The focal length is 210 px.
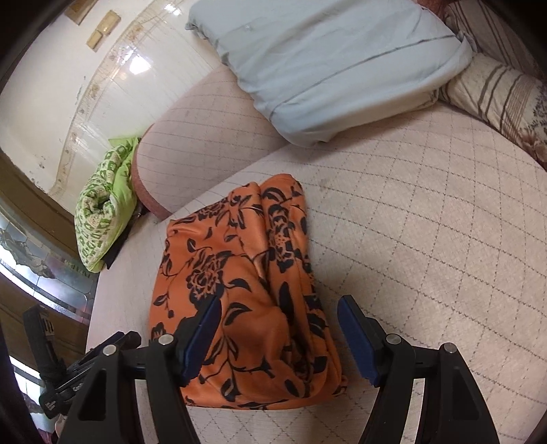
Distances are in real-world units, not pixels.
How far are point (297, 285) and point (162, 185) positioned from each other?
0.489m

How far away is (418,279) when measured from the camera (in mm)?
142

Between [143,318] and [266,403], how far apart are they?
1.137 feet

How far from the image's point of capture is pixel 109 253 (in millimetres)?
609

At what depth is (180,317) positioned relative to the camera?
205mm

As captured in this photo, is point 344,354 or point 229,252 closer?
point 344,354

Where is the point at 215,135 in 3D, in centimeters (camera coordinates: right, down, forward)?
(-12.9, -22.0, 38.4)

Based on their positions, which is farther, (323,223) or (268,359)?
(323,223)

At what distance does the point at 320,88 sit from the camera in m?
0.194

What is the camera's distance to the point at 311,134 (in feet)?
0.758

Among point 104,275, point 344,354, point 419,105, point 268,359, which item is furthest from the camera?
point 104,275

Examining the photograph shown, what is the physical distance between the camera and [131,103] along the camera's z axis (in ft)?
1.705

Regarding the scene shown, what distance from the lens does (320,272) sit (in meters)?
0.201

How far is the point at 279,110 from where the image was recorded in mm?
214

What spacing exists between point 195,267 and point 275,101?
8.75 inches

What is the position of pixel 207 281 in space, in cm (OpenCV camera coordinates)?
(-7.0, 4.2, 19.9)

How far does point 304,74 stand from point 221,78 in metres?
0.251

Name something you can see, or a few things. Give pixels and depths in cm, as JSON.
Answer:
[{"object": "grey pillow", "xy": [328, 65], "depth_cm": 18.0}]
